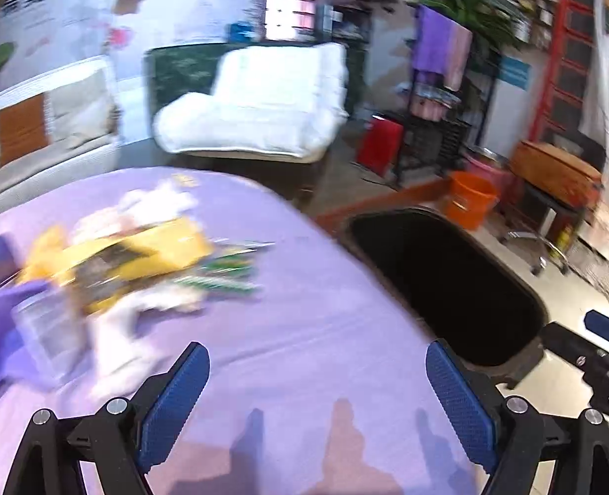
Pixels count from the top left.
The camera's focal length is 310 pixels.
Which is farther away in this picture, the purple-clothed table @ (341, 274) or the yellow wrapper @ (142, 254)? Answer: the purple-clothed table
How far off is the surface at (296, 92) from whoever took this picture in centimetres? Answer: 160.5 centimeters
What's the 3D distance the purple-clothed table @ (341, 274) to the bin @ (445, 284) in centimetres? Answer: 27.1 centimeters
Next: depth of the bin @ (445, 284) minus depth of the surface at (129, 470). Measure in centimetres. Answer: 41.0 centimeters
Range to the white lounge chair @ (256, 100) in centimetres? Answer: 160.3 centimeters
